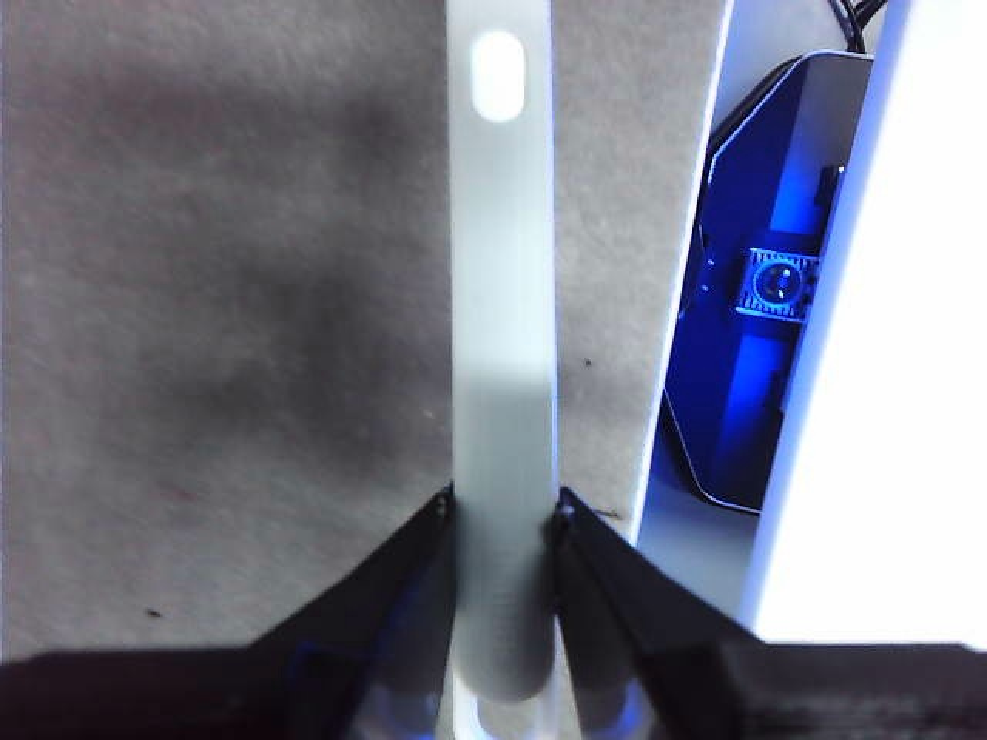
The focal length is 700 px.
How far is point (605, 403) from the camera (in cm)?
21.5
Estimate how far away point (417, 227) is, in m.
0.22
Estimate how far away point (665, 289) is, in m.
0.21
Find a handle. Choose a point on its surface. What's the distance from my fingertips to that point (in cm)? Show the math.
Where the fingertips would meet: pixel (504, 512), depth ≈ 13.3 cm
Handle: pixel (497, 387), depth ≈ 11.7 cm
Ahead = object depth - fingertip depth = 11.7 - 13.3 = -1.6 cm
Right of the fingertips ≈ -0.1 cm
Down from the fingertips ≈ -2.4 cm
Distance = sqrt(ahead^2 + right^2 + down^2) = sqrt((-1.6)^2 + (-0.1)^2 + (-2.4)^2) = 2.9 cm
